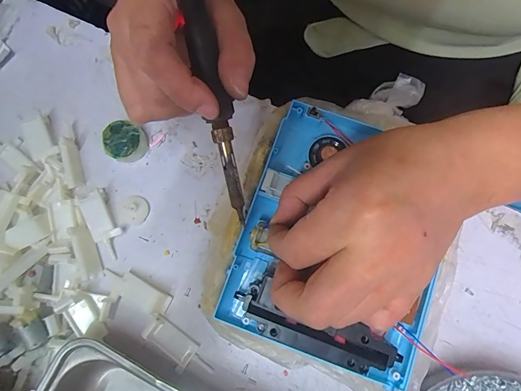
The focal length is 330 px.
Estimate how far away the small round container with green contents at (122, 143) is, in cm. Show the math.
Edge pixels: (101, 141), (148, 141)
Real size ≈ 3.9 cm
Size in the image = 148 − 101 = 47 px
Depth = focal length × real size / size in the image = 330 × 3.9 / 47 = 27.4 cm
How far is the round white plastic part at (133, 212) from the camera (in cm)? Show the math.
Edge pixels: (116, 211), (150, 211)
Real size ≈ 2.7 cm
Size in the image = 150 − 116 = 34 px
Depth = focal length × real size / size in the image = 330 × 2.7 / 34 = 26.2 cm
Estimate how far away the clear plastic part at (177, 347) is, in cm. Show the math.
Edge pixels: (153, 315), (212, 372)
Real size ≈ 6.2 cm
Size in the image = √((212 − 153)² + (372 − 315)²) = 82 px
Depth = focal length × real size / size in the image = 330 × 6.2 / 82 = 25.0 cm
